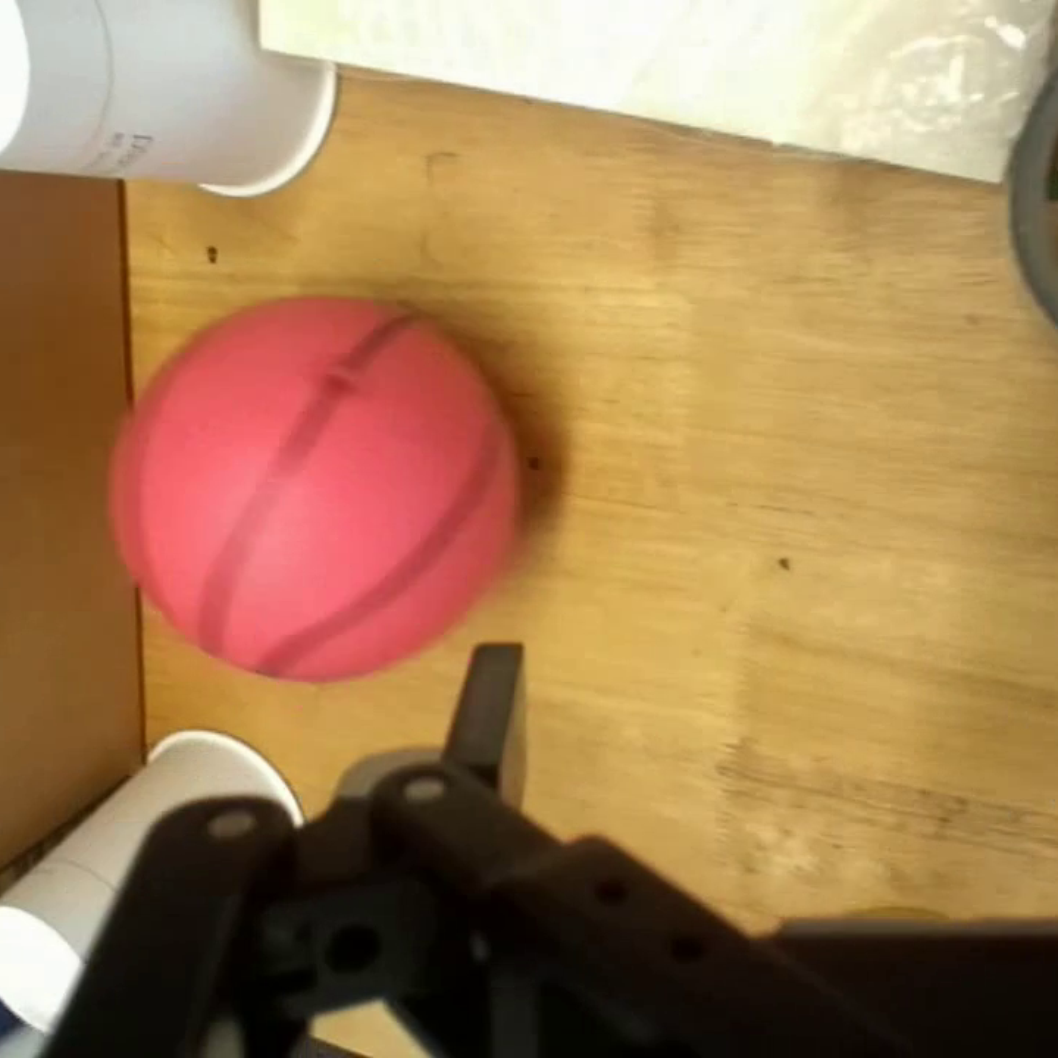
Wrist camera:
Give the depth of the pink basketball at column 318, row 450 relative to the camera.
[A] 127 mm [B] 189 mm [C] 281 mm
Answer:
C
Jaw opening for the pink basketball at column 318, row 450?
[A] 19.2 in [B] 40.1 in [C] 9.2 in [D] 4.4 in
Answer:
D
